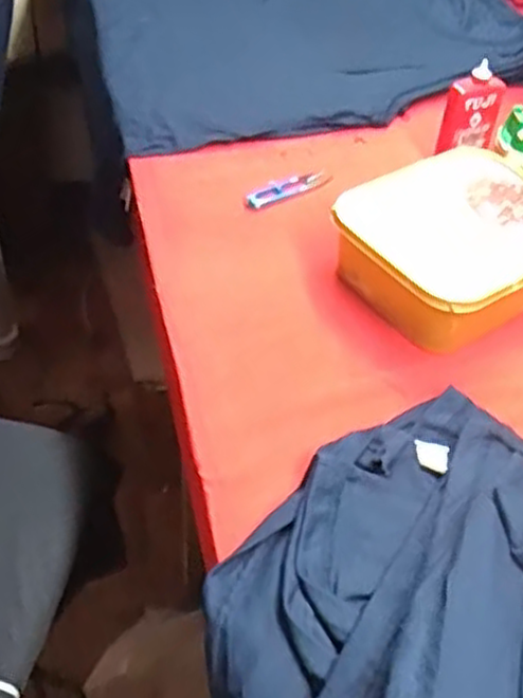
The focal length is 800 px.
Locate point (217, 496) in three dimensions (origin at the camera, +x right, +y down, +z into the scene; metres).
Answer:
(-0.030, 0.102, 0.552)

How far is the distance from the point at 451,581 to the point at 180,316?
0.31m

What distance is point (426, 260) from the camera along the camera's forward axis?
25.93 inches

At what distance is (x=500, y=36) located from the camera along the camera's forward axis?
1.05 metres

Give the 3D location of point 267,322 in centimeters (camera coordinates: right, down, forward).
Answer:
(0.5, -2.3, 66.3)

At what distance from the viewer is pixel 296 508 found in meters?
0.53

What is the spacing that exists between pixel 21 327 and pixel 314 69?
3.572 ft

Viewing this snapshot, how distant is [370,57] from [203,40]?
218mm

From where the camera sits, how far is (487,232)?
0.68 metres

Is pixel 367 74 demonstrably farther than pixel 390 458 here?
Yes

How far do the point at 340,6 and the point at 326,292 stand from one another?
60.8cm

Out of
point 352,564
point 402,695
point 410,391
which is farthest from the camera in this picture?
point 410,391

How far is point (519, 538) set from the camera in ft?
1.61

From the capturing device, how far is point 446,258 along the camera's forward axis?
0.66 metres

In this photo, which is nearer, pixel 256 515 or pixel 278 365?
pixel 256 515

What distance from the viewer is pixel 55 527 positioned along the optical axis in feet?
2.32

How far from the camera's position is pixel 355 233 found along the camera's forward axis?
2.198 feet

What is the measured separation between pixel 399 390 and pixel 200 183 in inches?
12.46

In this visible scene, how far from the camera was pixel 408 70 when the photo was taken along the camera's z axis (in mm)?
1001

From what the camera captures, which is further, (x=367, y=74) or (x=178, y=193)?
(x=367, y=74)

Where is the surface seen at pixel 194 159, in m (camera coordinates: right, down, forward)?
(-0.071, -0.201, 0.844)

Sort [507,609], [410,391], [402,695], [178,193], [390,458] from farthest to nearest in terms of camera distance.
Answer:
[178,193] → [410,391] → [390,458] → [507,609] → [402,695]

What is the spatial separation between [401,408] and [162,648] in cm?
59.4
